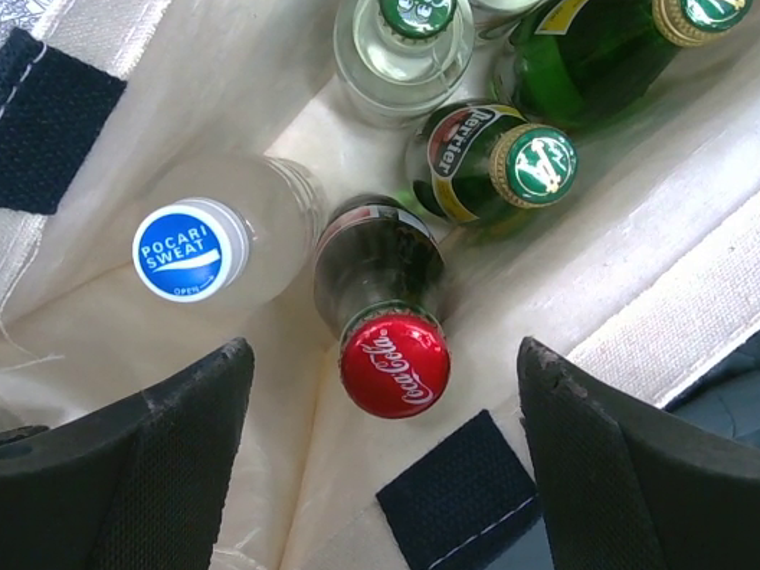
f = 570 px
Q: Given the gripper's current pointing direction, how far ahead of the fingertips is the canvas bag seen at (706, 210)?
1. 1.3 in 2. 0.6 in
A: 1
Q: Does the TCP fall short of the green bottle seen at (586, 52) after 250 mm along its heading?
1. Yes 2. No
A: 2
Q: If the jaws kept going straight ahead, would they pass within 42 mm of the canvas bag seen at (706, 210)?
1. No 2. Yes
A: 1
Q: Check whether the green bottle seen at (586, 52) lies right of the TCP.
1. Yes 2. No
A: 1
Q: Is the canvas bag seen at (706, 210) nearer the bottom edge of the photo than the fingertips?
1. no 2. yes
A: 1
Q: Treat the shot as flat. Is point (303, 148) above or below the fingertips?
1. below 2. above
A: 2
